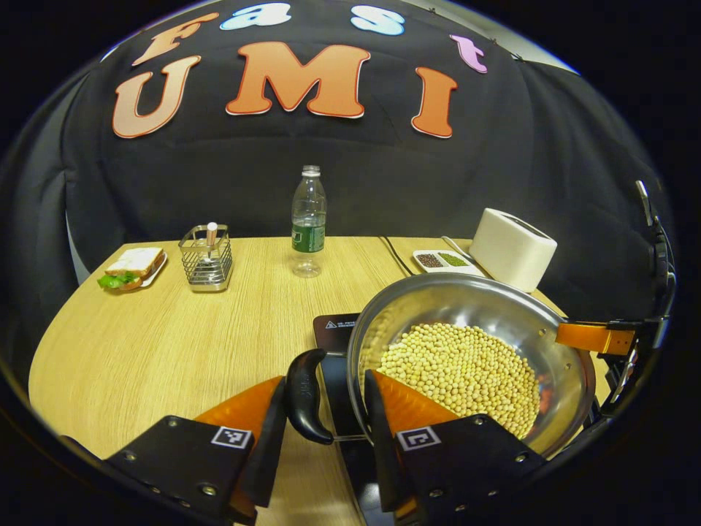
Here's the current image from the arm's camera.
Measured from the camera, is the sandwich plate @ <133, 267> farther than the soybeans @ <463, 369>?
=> Yes.
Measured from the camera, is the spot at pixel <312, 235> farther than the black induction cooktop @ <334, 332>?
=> Yes.
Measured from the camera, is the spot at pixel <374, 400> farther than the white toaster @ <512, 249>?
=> No.
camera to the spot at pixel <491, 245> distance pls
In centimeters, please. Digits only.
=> 50.0
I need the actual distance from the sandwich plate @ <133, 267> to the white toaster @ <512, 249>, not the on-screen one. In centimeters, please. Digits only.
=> 79.4
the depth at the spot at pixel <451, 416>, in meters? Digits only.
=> 0.078
